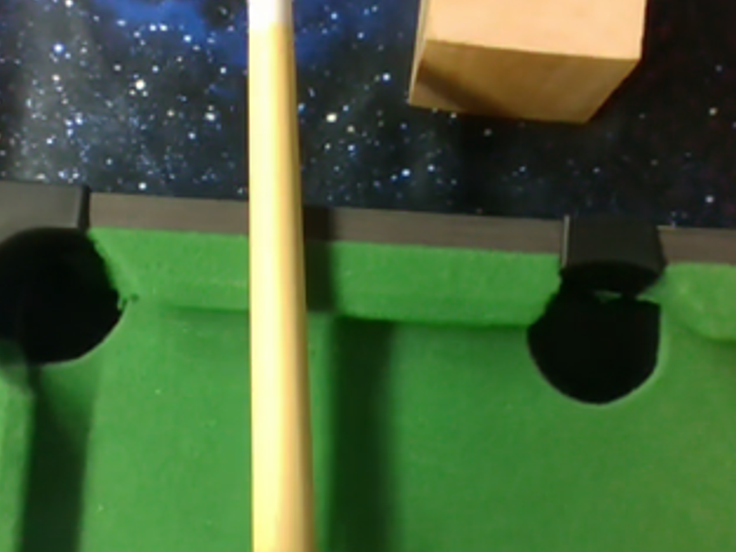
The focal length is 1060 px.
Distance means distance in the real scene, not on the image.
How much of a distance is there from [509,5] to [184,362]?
0.424 ft

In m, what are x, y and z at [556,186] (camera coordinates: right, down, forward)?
(0.059, -0.028, 0.342)

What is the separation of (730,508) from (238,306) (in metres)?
0.136

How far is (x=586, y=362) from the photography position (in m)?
0.289

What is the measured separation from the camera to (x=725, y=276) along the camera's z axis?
0.883 ft

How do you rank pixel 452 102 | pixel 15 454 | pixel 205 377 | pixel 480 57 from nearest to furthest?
pixel 15 454, pixel 205 377, pixel 480 57, pixel 452 102

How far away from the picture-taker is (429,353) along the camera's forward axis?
0.280 meters

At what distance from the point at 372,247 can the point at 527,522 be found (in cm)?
8.2

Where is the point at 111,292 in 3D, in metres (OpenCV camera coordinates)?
(-0.069, 0.004, 0.283)

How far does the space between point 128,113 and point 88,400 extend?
0.107 meters

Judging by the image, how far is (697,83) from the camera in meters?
0.349

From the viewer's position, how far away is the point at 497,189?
341mm

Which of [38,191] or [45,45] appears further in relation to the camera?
[45,45]

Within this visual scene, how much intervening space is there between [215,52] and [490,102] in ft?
0.295

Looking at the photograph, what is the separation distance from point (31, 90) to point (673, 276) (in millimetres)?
206

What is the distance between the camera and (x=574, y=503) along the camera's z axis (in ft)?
0.907

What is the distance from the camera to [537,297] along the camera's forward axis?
0.876 ft

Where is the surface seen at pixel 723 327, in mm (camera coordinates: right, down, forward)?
(88, 13, 272)

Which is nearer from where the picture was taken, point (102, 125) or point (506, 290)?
point (506, 290)

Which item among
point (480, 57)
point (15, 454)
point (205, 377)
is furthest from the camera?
point (480, 57)

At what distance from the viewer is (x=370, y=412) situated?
27.7cm

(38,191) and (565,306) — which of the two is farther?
(565,306)

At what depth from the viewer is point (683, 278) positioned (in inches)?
10.62
